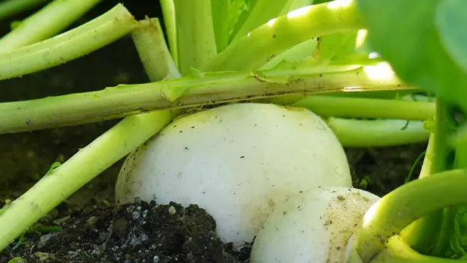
From one end to the other, the white root vegetable near x=236, y=164 is roughly 7.9 cm.
The camera is separated from the white root vegetable near x=236, y=164 by 45.4 cm.
